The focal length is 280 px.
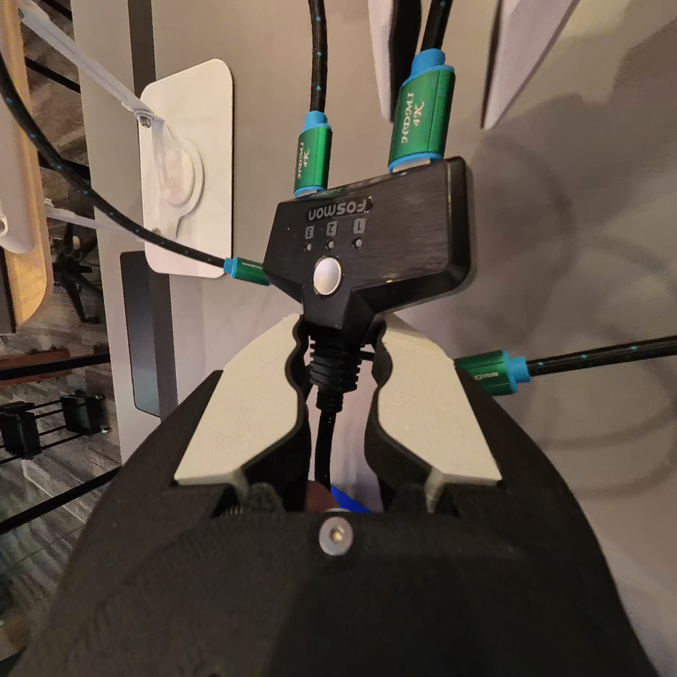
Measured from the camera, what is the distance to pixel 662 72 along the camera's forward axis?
161 mm

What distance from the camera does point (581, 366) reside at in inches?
4.41

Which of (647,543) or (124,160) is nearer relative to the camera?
(647,543)

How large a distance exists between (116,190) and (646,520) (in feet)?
2.219

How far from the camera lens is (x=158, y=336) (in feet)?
1.392

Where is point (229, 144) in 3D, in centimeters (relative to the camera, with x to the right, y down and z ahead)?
(-11.8, -21.1, 30.8)

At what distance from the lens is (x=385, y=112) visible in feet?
0.346

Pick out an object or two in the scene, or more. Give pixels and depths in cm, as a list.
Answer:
- black switch (370, 249): 9.9 cm
- grey table (549, 219): 19.4 cm

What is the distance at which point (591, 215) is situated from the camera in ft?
0.603

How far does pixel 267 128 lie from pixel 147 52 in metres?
0.226

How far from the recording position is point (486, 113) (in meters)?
0.087

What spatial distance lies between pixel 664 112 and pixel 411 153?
0.190m

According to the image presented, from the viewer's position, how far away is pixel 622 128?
0.564 feet

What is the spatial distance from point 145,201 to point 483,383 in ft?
1.530

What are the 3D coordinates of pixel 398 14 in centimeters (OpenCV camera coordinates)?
(1.8, -9.8, 8.6)

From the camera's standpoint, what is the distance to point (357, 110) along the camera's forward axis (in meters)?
0.244

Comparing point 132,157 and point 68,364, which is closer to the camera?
point 132,157

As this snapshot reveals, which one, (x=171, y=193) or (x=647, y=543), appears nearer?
(x=647, y=543)
